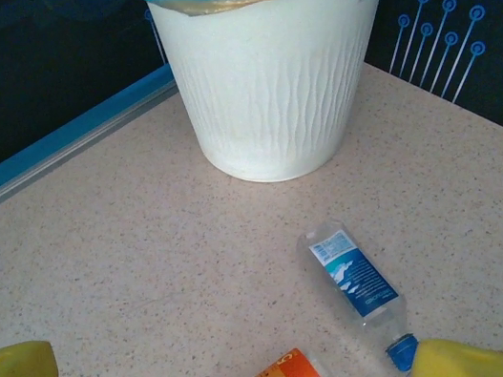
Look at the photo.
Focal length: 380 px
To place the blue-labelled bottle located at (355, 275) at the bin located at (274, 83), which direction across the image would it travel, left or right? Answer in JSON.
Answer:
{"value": "left"}
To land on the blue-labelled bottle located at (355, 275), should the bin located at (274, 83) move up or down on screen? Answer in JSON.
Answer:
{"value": "down"}
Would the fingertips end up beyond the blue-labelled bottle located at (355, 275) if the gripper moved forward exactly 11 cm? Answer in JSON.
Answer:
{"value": false}
